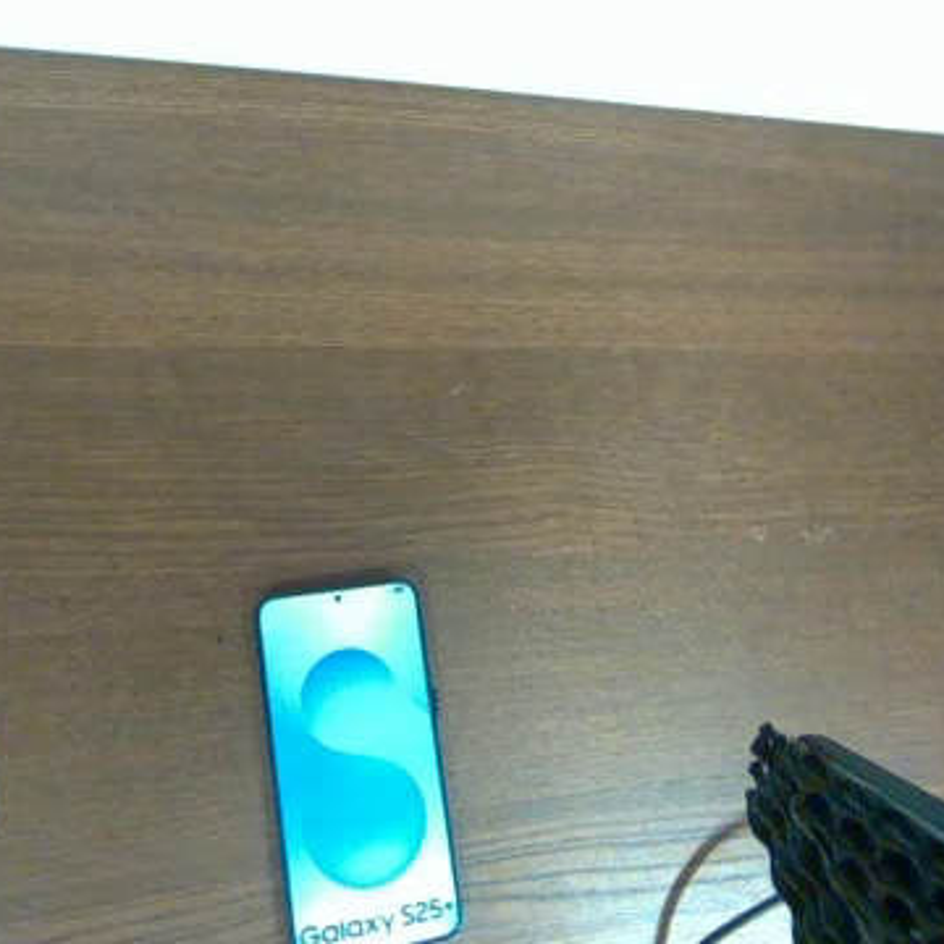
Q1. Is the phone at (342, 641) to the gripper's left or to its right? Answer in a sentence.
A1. The phone at (342, 641) is positioned to the gripper's left.

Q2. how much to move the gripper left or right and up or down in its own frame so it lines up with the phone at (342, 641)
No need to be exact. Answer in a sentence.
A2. The sideways and vertical offset from the gripper's axis to the phone at (342, 641) is 2 centimeters to the left and 16 centimeters down.

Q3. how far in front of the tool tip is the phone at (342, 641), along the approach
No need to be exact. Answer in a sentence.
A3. The forward distance from the fingertips along the gripper's pointing direction to the phone at (342, 641) is 24 centimeters.

